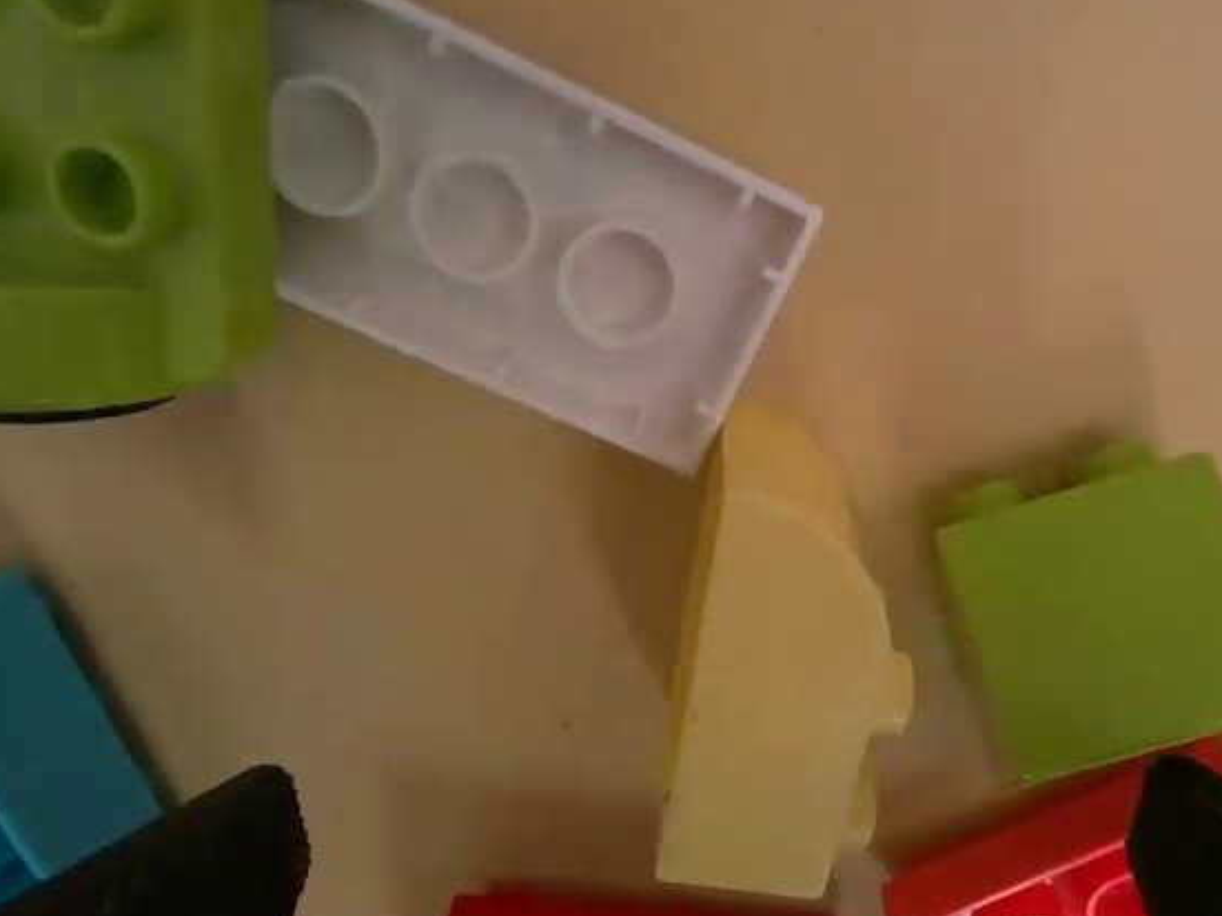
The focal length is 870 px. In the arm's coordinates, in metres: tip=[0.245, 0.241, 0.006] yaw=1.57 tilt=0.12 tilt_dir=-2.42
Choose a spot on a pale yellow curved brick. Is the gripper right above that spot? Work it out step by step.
Pale yellow curved brick: at (768, 677)
Where the gripper would land: (722, 810)
Offset right in the image ~ 0.004 m
Offset up in the image ~ 0.018 m
Image right, in the arm's axes = (cos(yaw), sin(yaw)) = (cos(1.57), sin(1.57)) = (0.001, 1.000)
Image up, in the arm's axes = (-sin(yaw), cos(yaw)) = (-1.000, 0.001)
Move = offset right * image right + offset up * image up = 0.004 * (0.001, 1.000) + 0.018 * (-1.000, 0.001) = (-0.018, 0.004) m
Goal = tip + move = (0.245, 0.241) + (-0.018, 0.004) = (0.227, 0.245) m
Length of the move = sqrt((-0.018)**2 + 0.004**2) = 0.018 m
Lined up (within 0.02 m)? 0.018 < 0.02, so yes
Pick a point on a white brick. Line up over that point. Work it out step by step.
White brick: at (511, 214)
Where the gripper would land: (722, 810)
Offset right in the image ~ -0.023 m
Offset up in the image ~ 0.061 m
Image right, in the arm's axes = (cos(yaw), sin(yaw)) = (cos(1.57), sin(1.57)) = (0.001, 1.000)
Image up, in the arm's axes = (-sin(yaw), cos(yaw)) = (-1.000, 0.001)
Move = offset right * image right + offset up * image up = -0.023 * (0.001, 1.000) + 0.061 * (-1.000, 0.001) = (-0.061, -0.023) m
Goal = tip + move = (0.245, 0.241) + (-0.061, -0.023) = (0.184, 0.218) m
Length of the move = sqrt((-0.061)**2 + (-0.023)**2) = 0.065 m
Lined up already (within 0.02 m)? 0.065 >= 0.02, so no
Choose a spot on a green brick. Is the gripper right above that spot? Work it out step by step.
Green brick: at (1127, 608)
Where the gripper would land: (722, 810)
Offset right in the image ~ 0.044 m
Offset up in the image ~ 0.020 m
Image right, in the arm's axes = (cos(yaw), sin(yaw)) = (cos(1.57), sin(1.57)) = (0.001, 1.000)
Image up, in the arm's axes = (-sin(yaw), cos(yaw)) = (-1.000, 0.001)
Move = offset right * image right + offset up * image up = 0.044 * (0.001, 1.000) + 0.020 * (-1.000, 0.001) = (-0.020, 0.044) m
Goal = tip + move = (0.245, 0.241) + (-0.020, 0.044) = (0.225, 0.285) m
Length of the move = sqrt((-0.020)**2 + 0.044**2) = 0.048 m
Lined up (within 0.02 m)? 0.048 >= 0.02, so no
